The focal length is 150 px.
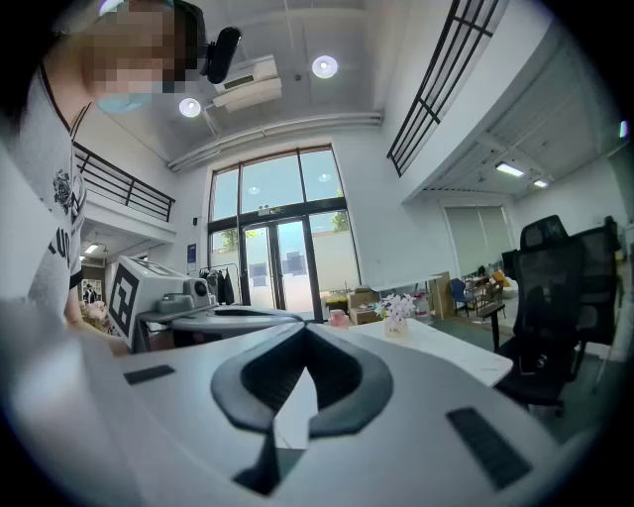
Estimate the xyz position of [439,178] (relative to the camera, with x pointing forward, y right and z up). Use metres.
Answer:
(2.143, 2.470, 1.424)

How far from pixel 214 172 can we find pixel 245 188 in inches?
47.59

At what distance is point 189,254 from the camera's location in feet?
9.455

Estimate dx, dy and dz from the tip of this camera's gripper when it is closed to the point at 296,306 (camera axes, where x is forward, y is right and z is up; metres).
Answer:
(2.819, -0.247, -1.017)

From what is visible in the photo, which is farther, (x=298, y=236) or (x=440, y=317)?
(x=298, y=236)

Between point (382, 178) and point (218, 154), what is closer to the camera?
point (382, 178)

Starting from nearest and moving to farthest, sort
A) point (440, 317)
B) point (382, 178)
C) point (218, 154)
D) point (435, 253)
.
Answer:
point (440, 317), point (435, 253), point (382, 178), point (218, 154)

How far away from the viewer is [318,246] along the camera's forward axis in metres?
3.039

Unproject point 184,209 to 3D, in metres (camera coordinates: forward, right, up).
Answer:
(3.027, -3.098, 1.102)

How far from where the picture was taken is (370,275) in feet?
8.523

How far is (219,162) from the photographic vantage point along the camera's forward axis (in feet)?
10.388

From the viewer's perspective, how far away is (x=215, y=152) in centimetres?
293.6

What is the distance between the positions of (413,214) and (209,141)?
5.096 metres

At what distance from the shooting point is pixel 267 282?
299.9 centimetres

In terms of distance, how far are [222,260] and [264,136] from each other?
3061mm

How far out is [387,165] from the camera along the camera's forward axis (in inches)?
110.29

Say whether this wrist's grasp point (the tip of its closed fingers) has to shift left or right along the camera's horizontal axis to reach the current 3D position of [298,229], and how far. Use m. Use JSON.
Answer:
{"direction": "left", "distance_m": 0.215}

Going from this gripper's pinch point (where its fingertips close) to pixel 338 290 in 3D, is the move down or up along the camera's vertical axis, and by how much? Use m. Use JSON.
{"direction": "down", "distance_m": 0.684}

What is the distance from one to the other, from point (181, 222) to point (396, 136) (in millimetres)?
5194

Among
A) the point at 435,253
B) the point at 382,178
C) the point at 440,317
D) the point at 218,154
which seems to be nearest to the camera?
the point at 440,317

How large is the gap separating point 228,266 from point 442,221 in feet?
15.492

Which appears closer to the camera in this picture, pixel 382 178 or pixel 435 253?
pixel 435 253

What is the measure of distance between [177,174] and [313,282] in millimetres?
4796

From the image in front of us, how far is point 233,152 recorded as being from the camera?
3.104 m

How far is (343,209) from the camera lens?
10.004ft

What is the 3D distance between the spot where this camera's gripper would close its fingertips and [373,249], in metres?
2.816

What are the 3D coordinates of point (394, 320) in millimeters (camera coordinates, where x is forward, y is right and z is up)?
(540, 353, -276)
